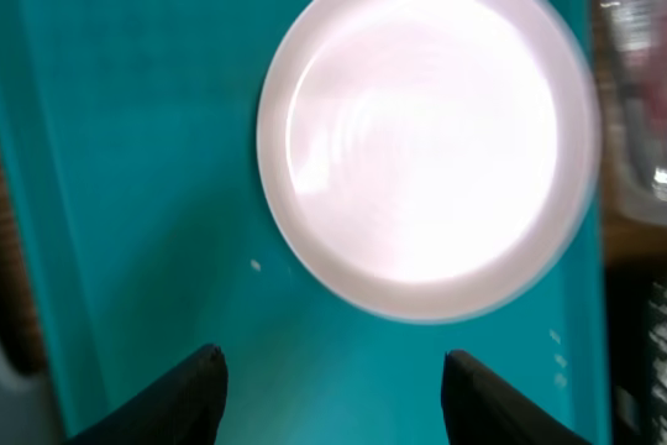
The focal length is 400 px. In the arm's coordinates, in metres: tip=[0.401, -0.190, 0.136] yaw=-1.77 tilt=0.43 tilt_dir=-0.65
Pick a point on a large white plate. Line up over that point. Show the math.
Large white plate: at (429, 116)
Spot straight below the gripper: (287, 267)
Error right in the picture ≈ 0.082 m
Error up in the picture ≈ 0.087 m
Picture right, in the arm's axes = (cos(yaw), sin(yaw)) = (cos(-1.77), sin(-1.77)) = (-0.198, -0.980)
Picture up, in the arm's axes = (-sin(yaw), cos(yaw)) = (0.980, -0.198)
Move = error right × picture right + error up × picture up = 0.082 × (-0.198, -0.980) + 0.087 × (0.980, -0.198) = (0.069, -0.098) m
New position = tip + move = (0.401, -0.190) + (0.069, -0.098) = (0.470, -0.288) m
Distance to move = √(0.069² + (-0.098)²) = 0.120 m
Already lined up (within 0.02 m)? 0.120 ≥ 0.02, so no
